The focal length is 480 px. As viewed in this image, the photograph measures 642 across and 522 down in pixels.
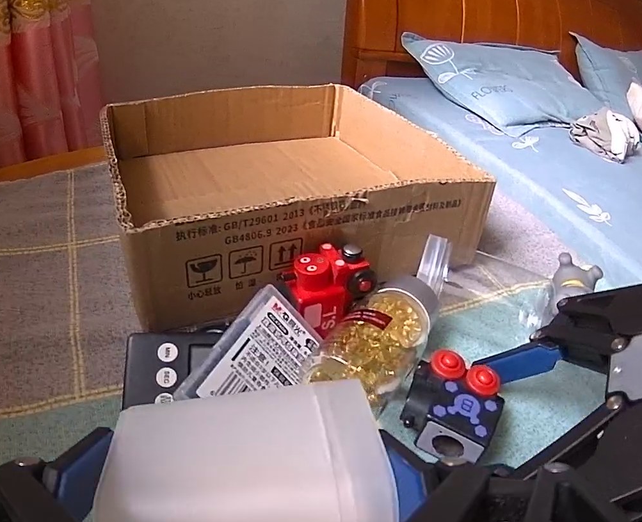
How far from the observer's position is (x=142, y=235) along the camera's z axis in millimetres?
223

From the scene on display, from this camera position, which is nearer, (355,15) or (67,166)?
(67,166)

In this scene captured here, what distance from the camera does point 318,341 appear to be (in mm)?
263

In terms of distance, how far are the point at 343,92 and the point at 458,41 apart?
1.07 meters

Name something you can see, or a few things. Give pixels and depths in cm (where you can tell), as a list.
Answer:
- checked blanket (5, 302): 26.9 cm
- white translucent plastic bottle (235, 489)

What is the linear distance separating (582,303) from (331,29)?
1.34 metres

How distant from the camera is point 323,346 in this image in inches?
9.90

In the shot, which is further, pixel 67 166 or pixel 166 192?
pixel 67 166

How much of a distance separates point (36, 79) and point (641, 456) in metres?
0.68

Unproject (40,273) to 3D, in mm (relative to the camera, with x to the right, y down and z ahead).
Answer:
(-203, 4, 306)

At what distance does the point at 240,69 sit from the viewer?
4.294 feet

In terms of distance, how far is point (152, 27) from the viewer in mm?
1123

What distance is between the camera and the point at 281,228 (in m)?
0.26

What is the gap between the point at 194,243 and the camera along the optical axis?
241 millimetres

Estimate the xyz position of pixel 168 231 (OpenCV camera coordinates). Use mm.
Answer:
(-75, -16, 229)

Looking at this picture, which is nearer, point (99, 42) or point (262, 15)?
point (99, 42)

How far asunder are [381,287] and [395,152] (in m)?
0.20

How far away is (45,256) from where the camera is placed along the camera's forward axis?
32.1cm
